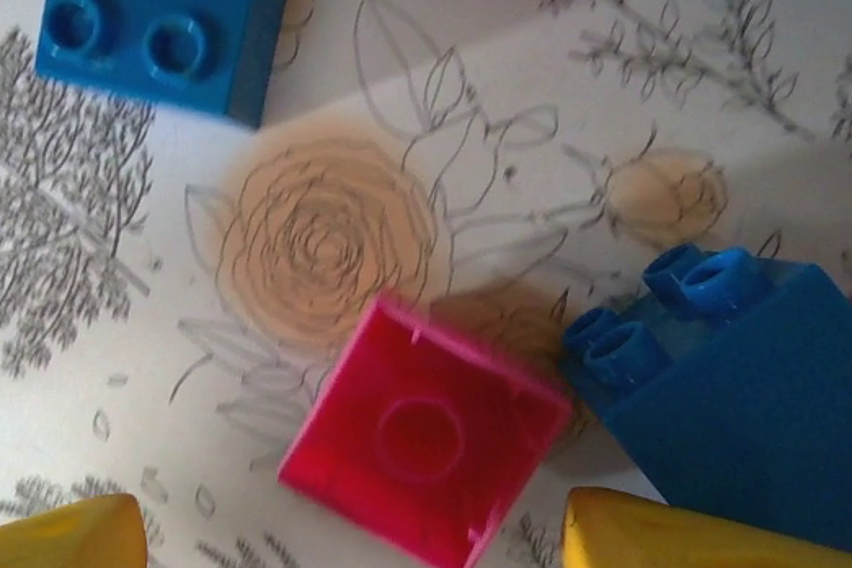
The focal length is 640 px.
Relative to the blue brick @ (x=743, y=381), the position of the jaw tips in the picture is lower.
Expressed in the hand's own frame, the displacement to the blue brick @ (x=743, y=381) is 4.8 centimeters right, 2.7 centimeters up and 0.4 centimeters back.
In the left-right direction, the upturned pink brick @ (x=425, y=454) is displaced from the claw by 1.0 centimeters right.
